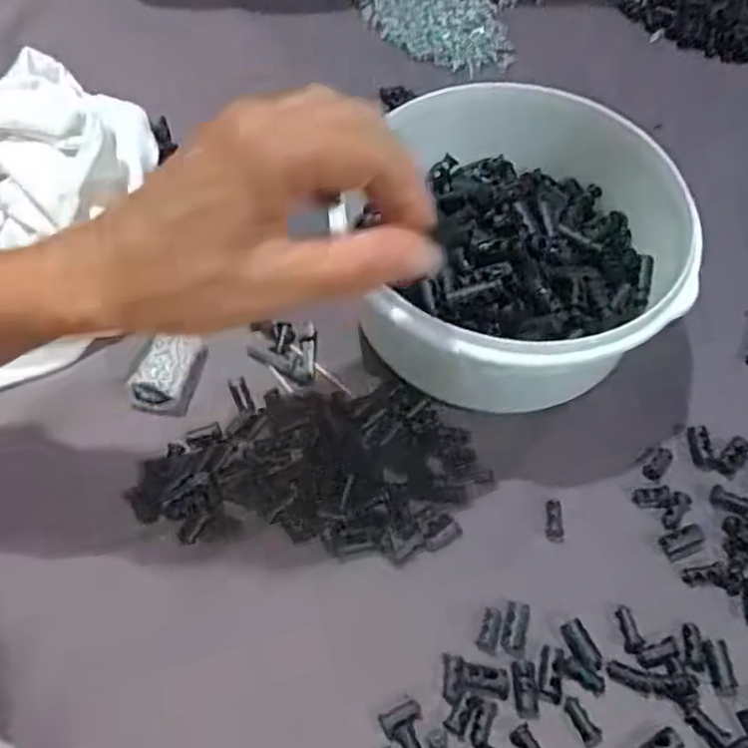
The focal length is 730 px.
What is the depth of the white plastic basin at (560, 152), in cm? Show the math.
Edges: (362, 300), (697, 298)
Actual span ~ 16.3 cm
Span in the image = sqrt((697 - 362)**2 + (300 - 298)**2) = 335 px
Depth = focal length * actual span / span in the image = 730 * 16.3 / 335 = 35.5 cm
